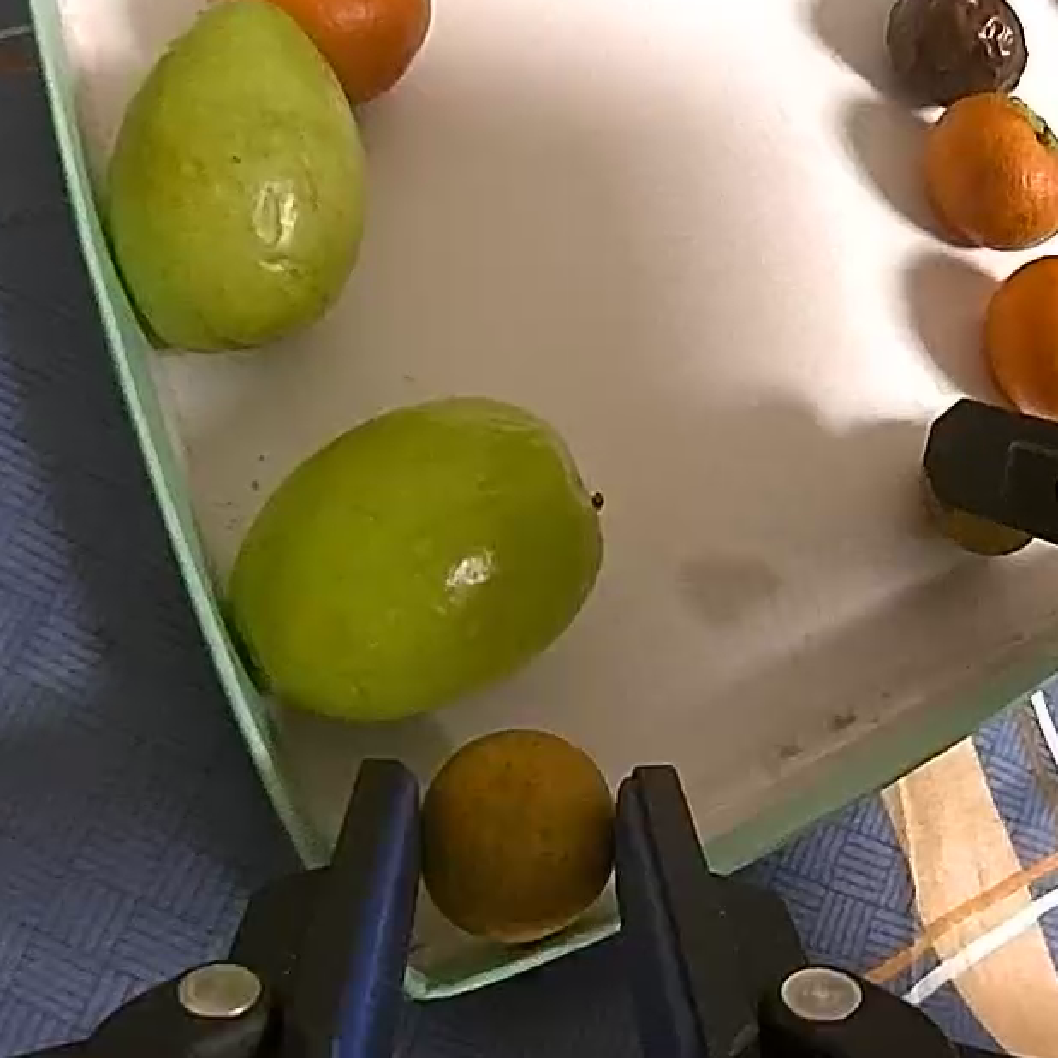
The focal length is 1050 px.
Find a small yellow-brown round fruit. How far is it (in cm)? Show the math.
Pixel: (519, 805)
Edge pixels: (517, 730), (517, 944)
Apparent span = 944 - 730 = 214 px
Actual span ≈ 2.6 cm
Distance = focal length * actual span / apparent span = 1050 * 2.6 / 214 = 12.8 cm
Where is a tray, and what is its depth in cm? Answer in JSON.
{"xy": [642, 218], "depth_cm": 19.2}
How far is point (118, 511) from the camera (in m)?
0.15
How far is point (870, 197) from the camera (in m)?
0.21
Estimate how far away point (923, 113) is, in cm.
22.6
